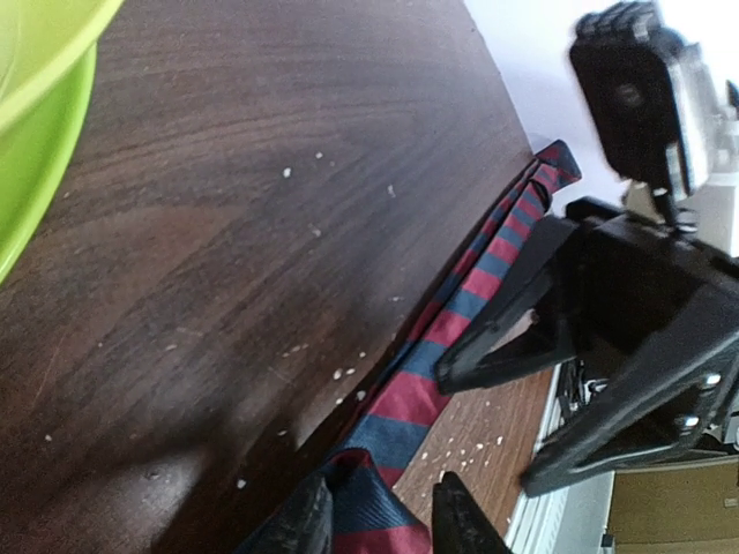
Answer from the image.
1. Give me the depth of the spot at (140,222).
9.3cm
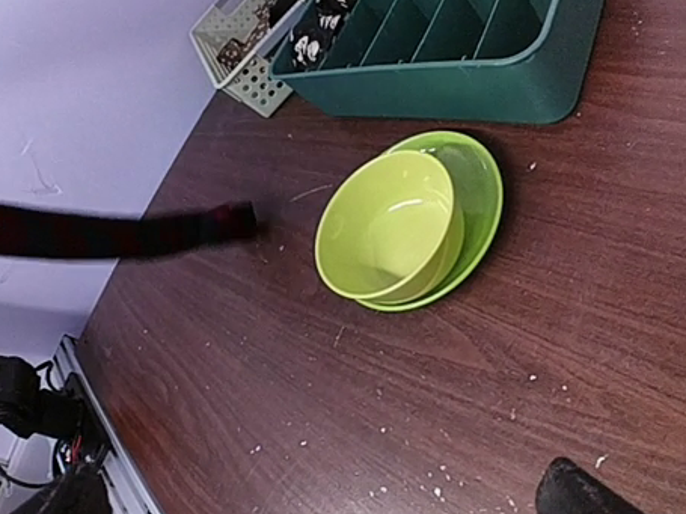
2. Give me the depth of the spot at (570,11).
30.1cm
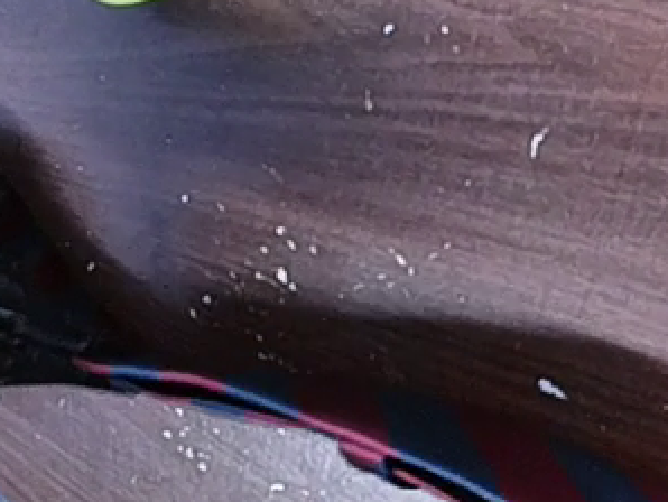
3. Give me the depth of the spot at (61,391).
35.5cm
